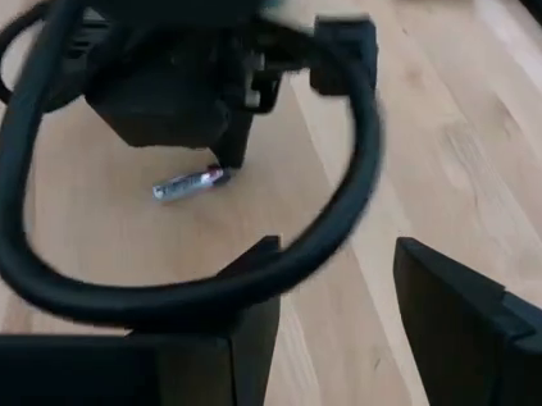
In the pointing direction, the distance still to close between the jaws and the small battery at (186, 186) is 16 centimeters.
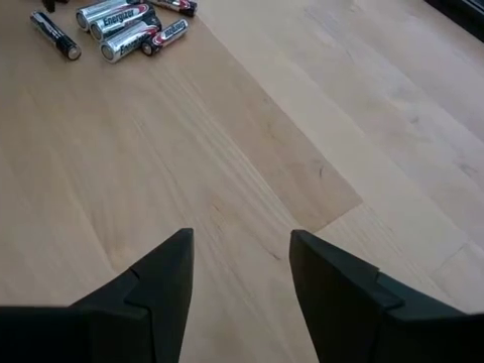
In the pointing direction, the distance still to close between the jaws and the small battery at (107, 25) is 14 centimeters.
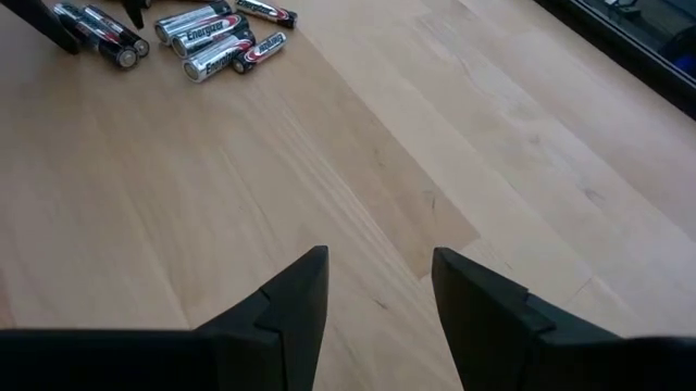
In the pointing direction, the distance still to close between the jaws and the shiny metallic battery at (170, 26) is 13 centimeters.
